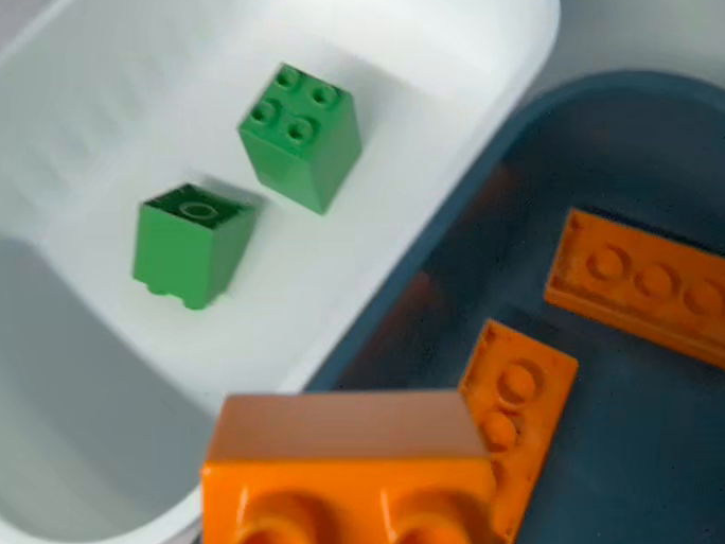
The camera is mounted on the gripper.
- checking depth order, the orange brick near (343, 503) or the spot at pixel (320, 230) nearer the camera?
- the orange brick near (343, 503)
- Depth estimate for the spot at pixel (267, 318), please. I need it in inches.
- around 10.7 inches
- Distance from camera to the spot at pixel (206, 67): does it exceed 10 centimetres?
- yes
